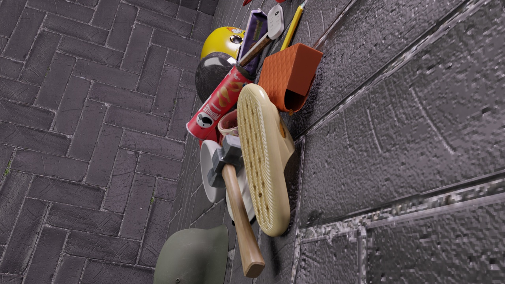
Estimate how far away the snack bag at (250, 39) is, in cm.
106.8
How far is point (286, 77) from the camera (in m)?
0.62
